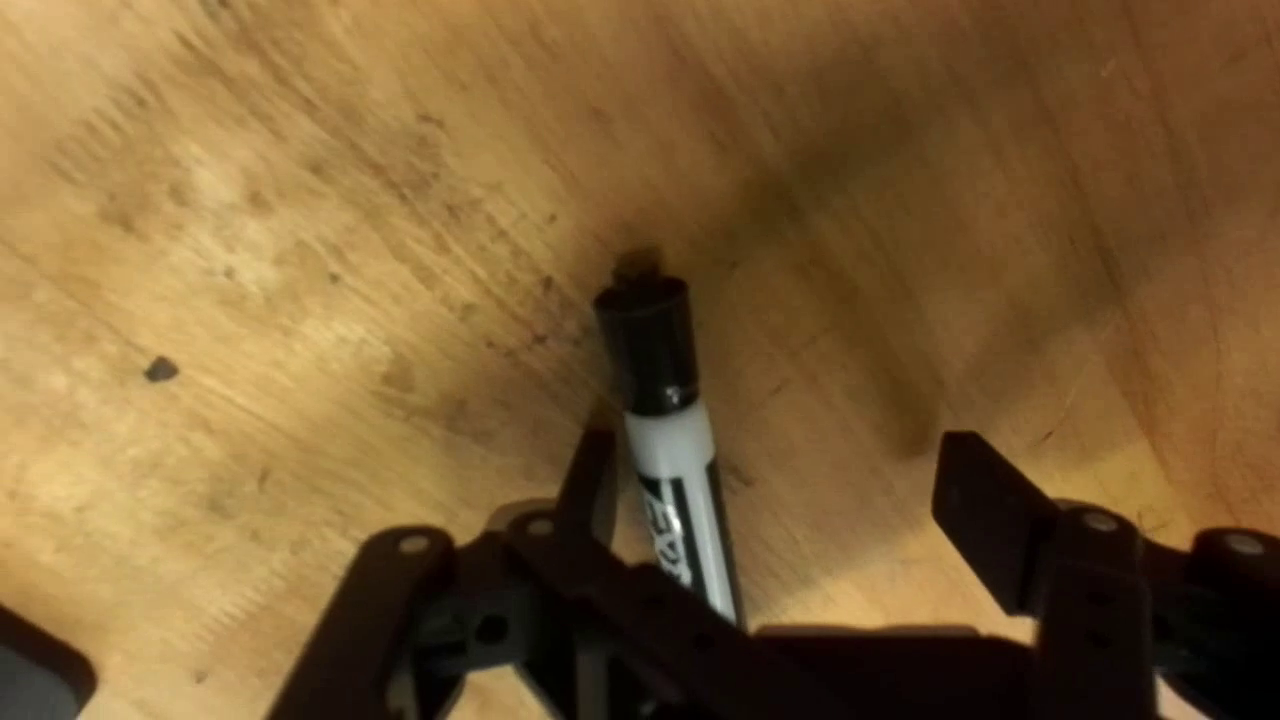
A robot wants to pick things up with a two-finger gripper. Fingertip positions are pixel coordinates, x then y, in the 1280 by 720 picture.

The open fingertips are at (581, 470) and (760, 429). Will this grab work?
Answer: Yes

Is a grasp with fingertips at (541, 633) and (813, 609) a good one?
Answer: No

